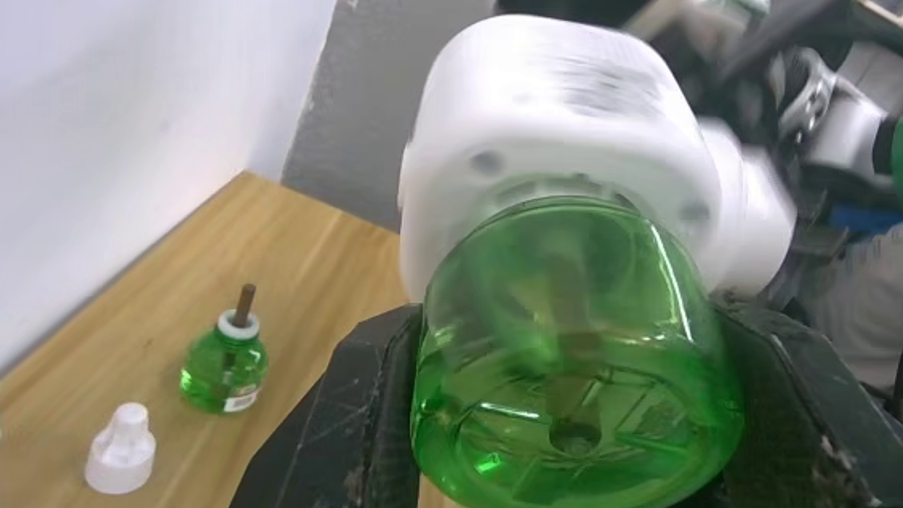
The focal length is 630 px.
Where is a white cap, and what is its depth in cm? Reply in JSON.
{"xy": [119, 451], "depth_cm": 27.9}
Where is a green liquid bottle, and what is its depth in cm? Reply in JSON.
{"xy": [567, 369], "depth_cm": 7.3}
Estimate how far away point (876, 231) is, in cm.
33.3
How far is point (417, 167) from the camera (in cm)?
9.7
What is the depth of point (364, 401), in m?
0.069
